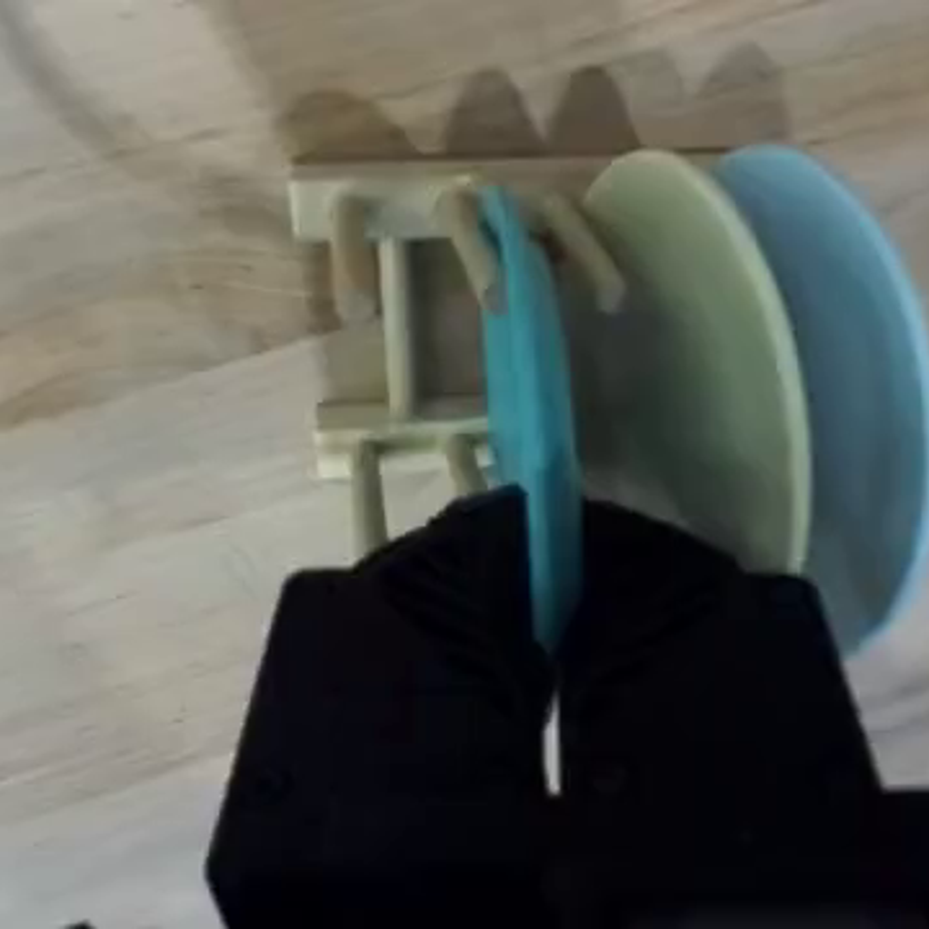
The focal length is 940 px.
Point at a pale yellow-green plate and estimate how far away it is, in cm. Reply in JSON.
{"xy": [692, 424], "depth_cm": 19.7}
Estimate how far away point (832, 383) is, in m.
0.181
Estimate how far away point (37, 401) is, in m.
0.246
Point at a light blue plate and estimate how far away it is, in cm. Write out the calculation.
Location: (834, 261)
Endpoints: (799, 152), (902, 605)
Size in pixels = √((902 - 799)² + (605 - 152)²) = 465 px
Real size ≈ 8.8 cm
Distance from the camera = focal length · real size / size in pixels = 940 · 8.8 / 465 = 17.8 cm
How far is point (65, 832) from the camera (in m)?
0.326
